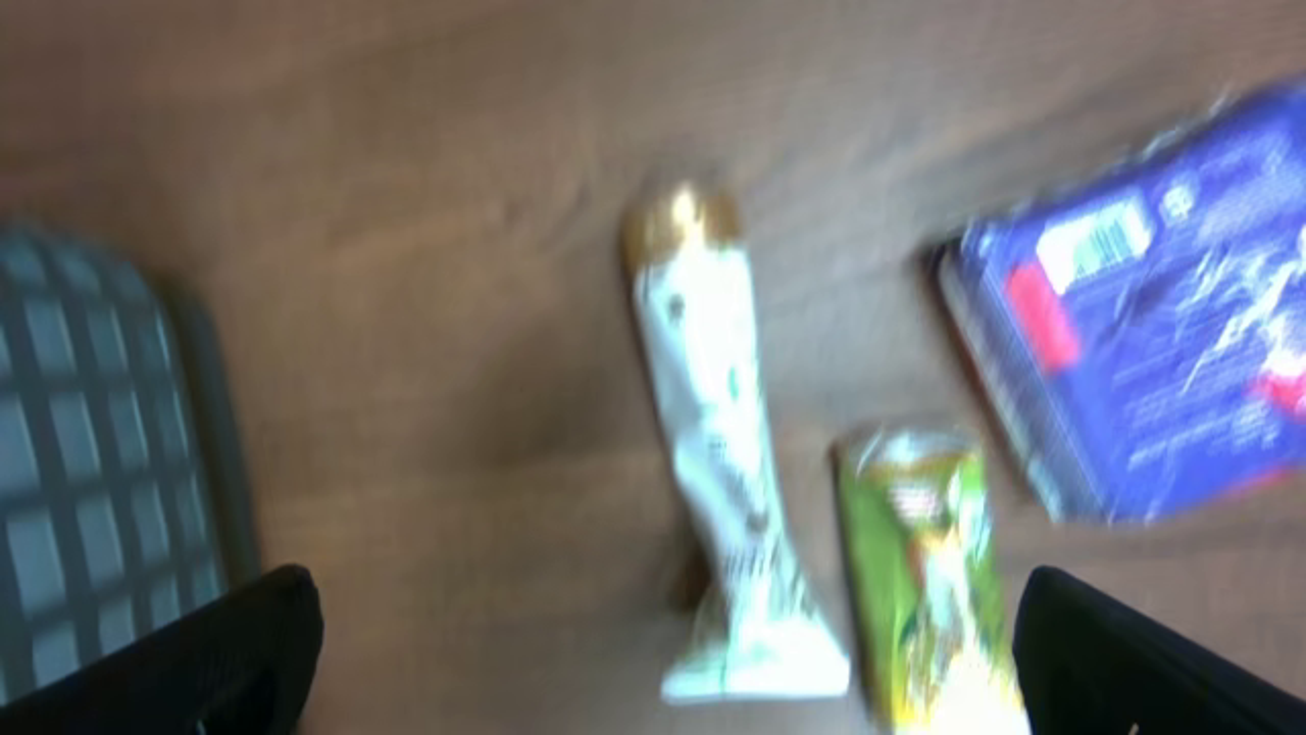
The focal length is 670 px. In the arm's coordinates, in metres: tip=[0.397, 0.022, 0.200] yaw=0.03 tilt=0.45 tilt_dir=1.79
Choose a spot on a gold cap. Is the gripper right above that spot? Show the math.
Gold cap: pixel (686, 221)
Where the gripper would land: (690, 449)
Error right in the image ≈ -0.002 m
Error up in the image ≈ 0.087 m
Image right, in the arm's axes = (cos(yaw), sin(yaw)) = (cos(0.03), sin(0.03)) = (1.000, 0.030)
Image up, in the arm's axes = (-sin(yaw), cos(yaw)) = (-0.030, 1.000)
Move = error right · image right + error up · image up = -0.002 · (1.000, 0.030) + 0.087 · (-0.030, 1.000) = (-0.005, 0.087) m
Goal = tip + move = (0.397, 0.022) + (-0.005, 0.087) = (0.392, 0.109) m
Distance to move = √((-0.005)² + 0.087²) = 0.087 m
Lined up (within 0.02 m)? 0.087 ≥ 0.02, so no
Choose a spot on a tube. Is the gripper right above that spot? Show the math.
Tube: pixel (764, 654)
Where the gripper would land: (690, 449)
Error right in the image ≈ 0.030 m
Error up in the image ≈ -0.079 m
Image right, in the arm's axes = (cos(yaw), sin(yaw)) = (cos(0.03), sin(0.03)) = (1.000, 0.030)
Image up, in the arm's axes = (-sin(yaw), cos(yaw)) = (-0.030, 1.000)
Move = error right · image right + error up · image up = 0.030 · (1.000, 0.030) + (-0.079) · (-0.030, 1.000) = (0.032, -0.078) m
Goal = tip + move = (0.397, 0.022) + (0.032, -0.078) = (0.429, -0.056) m
Distance to move = √(0.032² + (-0.078)²) = 0.084 m
Lined up (within 0.02 m)? 0.084 ≥ 0.02, so no
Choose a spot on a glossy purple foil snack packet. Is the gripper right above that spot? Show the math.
Glossy purple foil snack packet: pixel (1127, 286)
Where the gripper would land: (690, 449)
Error right in the image ≈ 0.151 m
Error up in the image ≈ 0.062 m
Image right, in the arm's axes = (cos(yaw), sin(yaw)) = (cos(0.03), sin(0.03)) = (1.000, 0.030)
Image up, in the arm's axes = (-sin(yaw), cos(yaw)) = (-0.030, 1.000)
Move = error right · image right + error up · image up = 0.151 · (1.000, 0.030) + 0.062 · (-0.030, 1.000) = (0.149, 0.067) m
Goal = tip + move = (0.397, 0.022) + (0.149, 0.067) = (0.546, 0.089) m
Distance to move = √(0.149² + 0.067²) = 0.163 m
Lined up (within 0.02 m)? 0.163 ≥ 0.02, so no
